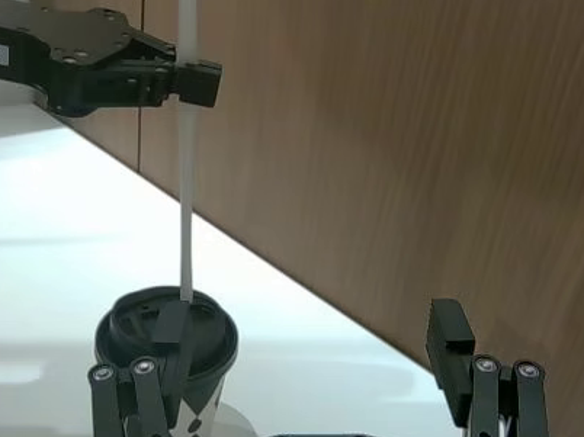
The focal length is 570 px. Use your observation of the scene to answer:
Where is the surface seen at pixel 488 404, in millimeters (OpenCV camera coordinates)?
(48, 46, 143)

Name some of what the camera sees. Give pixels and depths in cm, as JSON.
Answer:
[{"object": "cup", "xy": [218, 341], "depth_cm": 35.3}]

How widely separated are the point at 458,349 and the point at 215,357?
0.714ft

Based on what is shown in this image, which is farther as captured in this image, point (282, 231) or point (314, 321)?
point (282, 231)

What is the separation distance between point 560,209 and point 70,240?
1.606 feet

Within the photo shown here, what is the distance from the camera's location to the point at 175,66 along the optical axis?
0.27m

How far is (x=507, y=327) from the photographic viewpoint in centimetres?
45.3

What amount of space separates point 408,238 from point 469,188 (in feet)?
0.25

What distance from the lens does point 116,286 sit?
0.56 meters

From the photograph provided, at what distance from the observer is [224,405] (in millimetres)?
448

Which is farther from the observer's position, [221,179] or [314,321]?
[221,179]

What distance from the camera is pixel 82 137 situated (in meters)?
0.89

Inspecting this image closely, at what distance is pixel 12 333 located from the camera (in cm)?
48.5

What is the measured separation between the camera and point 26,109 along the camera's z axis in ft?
3.10

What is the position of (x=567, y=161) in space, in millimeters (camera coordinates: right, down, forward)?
(186, -39, 389)

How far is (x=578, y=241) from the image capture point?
0.40m

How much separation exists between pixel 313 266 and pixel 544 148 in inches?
10.57

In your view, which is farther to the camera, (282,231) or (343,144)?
(282,231)
